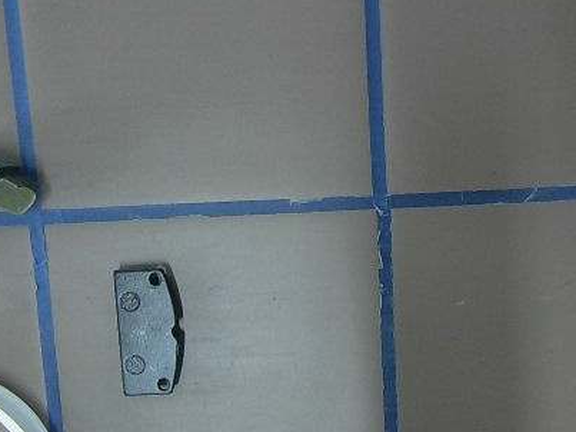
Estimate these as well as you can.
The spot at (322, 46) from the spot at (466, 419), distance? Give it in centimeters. 28.1
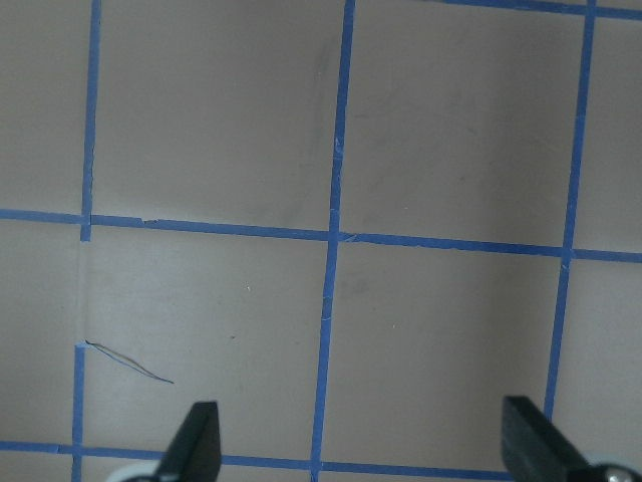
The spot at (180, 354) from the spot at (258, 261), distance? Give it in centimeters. 12.5
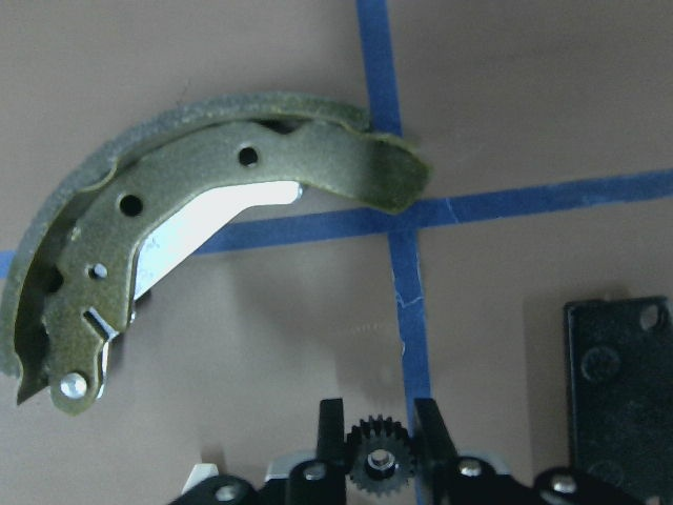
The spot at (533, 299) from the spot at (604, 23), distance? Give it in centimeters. 9.6
